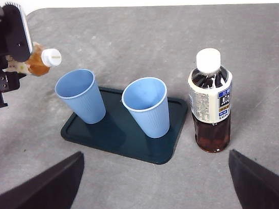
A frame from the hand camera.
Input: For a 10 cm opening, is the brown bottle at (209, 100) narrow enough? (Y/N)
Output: Y.
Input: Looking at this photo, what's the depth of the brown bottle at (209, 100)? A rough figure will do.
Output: 32 cm.
